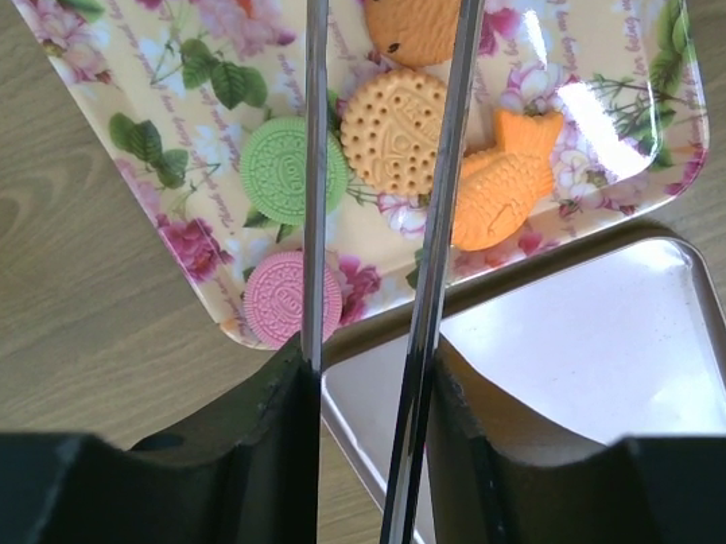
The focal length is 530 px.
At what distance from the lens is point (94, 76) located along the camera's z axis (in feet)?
0.684

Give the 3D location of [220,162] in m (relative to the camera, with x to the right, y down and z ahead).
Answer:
(-0.060, -0.046, 0.222)

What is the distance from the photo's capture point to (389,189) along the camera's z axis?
20.9 cm

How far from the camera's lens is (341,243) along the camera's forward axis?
0.232 meters

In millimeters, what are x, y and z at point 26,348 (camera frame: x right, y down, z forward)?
(-175, 40, 274)

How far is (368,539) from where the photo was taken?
0.308 metres

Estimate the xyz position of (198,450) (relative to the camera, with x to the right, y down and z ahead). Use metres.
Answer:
(-0.022, 0.023, 0.069)

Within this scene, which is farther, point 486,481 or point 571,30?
point 571,30

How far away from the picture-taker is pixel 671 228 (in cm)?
22.0

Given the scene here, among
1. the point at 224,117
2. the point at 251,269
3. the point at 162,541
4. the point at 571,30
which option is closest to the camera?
the point at 162,541

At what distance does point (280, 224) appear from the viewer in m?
0.231

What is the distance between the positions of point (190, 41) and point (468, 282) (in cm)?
15.1

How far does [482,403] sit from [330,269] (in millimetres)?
145

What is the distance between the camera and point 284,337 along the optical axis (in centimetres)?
23.1

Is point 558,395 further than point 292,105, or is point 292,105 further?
point 558,395

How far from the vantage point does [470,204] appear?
199mm

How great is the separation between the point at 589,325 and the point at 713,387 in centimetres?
7.1

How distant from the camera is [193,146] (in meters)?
0.221

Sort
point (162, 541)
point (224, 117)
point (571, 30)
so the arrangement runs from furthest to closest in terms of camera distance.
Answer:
point (224, 117), point (571, 30), point (162, 541)

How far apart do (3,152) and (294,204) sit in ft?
0.436

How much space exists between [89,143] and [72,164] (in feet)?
0.045

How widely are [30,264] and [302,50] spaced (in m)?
0.167

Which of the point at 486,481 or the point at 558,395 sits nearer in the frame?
the point at 486,481
